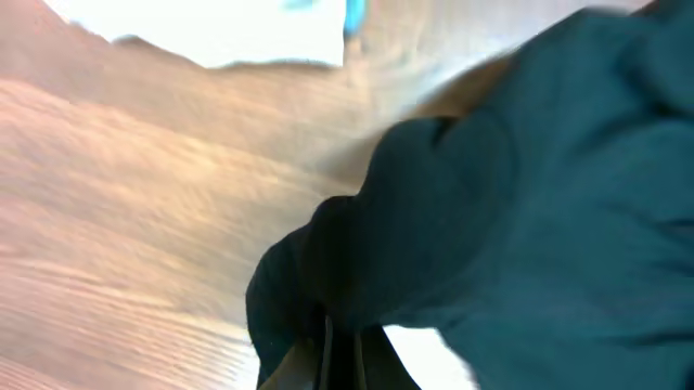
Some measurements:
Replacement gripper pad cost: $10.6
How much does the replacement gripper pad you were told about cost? The replacement gripper pad costs $10.6.
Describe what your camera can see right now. A crumpled dark teal cloth or garment fills much of the right side and reaches down to the bottom, close to the dark gripper tips. It lies over a brown surface with a wood-grain look. Part of a white item with a bit of light blue shows at the top left, and another white patch shows near the bottom.
farther from camera: the surface at x=41, y=157 or the surface at x=614, y=297? The surface at x=41, y=157.
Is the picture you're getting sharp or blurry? It's blurry, with soft edges and little fine detail across the scene.
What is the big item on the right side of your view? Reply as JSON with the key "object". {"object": "dark teal cloth"}
